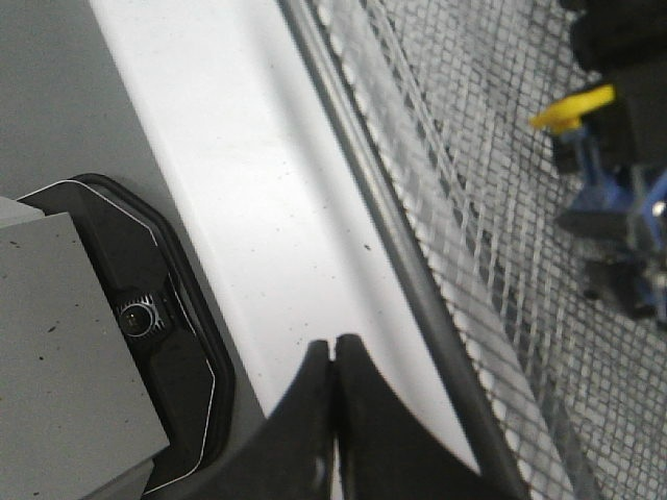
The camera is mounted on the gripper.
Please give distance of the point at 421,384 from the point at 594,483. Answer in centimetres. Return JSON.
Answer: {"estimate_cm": 7.6}
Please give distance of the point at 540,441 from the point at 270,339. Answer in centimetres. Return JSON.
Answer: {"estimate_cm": 11.1}
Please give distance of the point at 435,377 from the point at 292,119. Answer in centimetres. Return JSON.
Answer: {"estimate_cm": 11.5}
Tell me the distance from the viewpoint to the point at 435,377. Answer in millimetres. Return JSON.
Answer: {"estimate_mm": 199}
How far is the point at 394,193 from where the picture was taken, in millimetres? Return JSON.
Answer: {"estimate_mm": 190}
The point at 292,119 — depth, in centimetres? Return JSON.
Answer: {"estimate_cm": 20.2}
